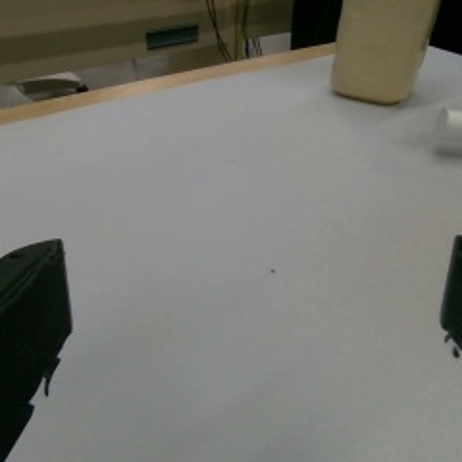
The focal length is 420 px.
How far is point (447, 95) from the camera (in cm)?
45.4
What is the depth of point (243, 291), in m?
0.233
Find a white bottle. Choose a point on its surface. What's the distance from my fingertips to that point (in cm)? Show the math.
Where the fingertips would meet: at (246, 258), depth ≈ 11.4 cm
White bottle: at (384, 29), depth ≈ 38.7 cm
Forward = object depth - fingertip depth = 38.7 - 11.4 = 27.3 cm
Right of the fingertips ≈ 15.2 cm
Down from the fingertips ≈ -19.5 cm
Straight-line distance = √(forward² + right² + down²) = √(27.3² + 15.2² + (-19.5)²) = 36.8 cm
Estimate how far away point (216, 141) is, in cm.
37.2
